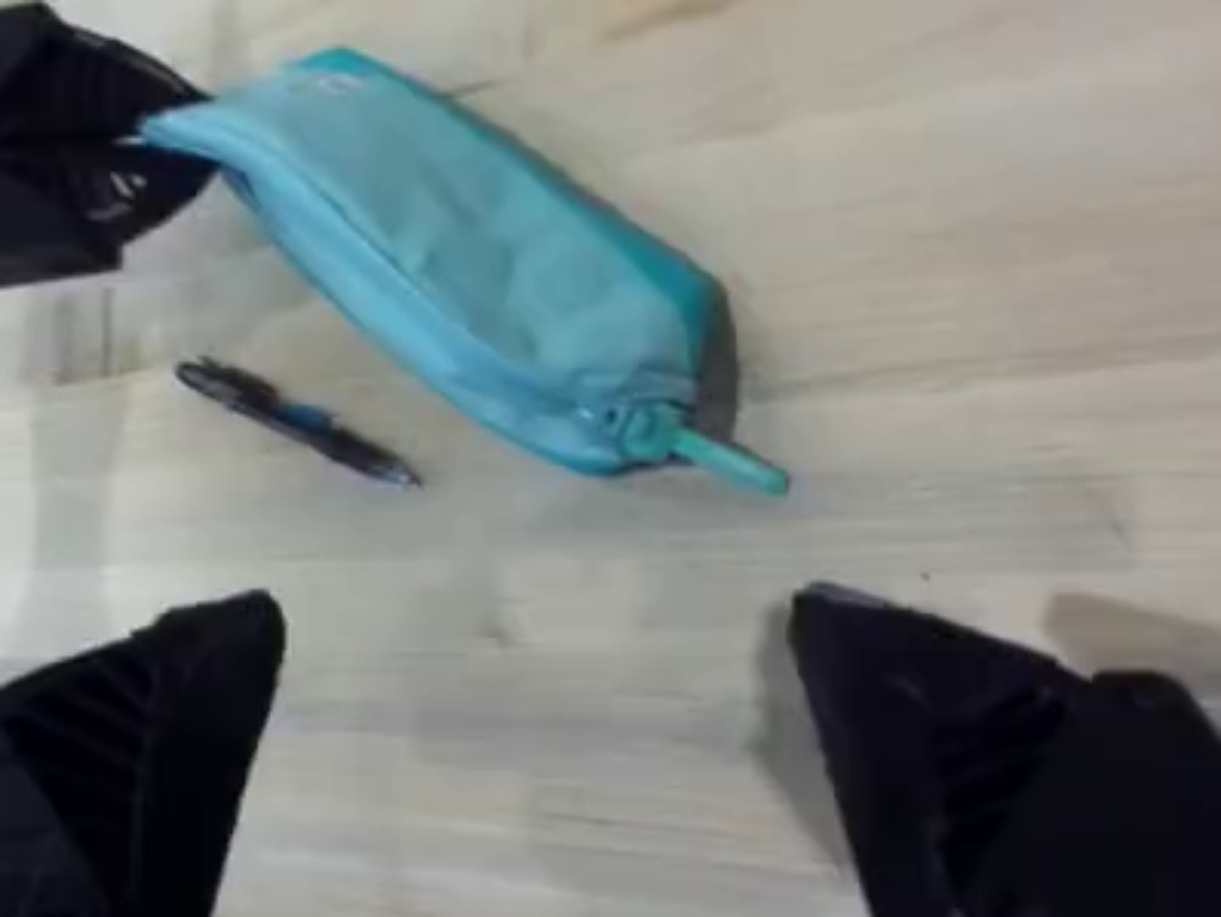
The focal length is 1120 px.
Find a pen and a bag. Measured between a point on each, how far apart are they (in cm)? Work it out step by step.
Pen: pixel (219, 381), depth ≈ 48.5 cm
Bag: pixel (538, 308), depth ≈ 33.0 cm
Difference across the image ≈ 13.7 cm
Depth difference = 48.5 - 33.0 = 15.5 cm
Distance = sqrt(difference across the image^2 + depth difference^2) = sqrt(13.7^2 + 15.5^2) = 20.7 cm
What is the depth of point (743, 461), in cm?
34.6
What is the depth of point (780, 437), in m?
0.353
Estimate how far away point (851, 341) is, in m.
0.344
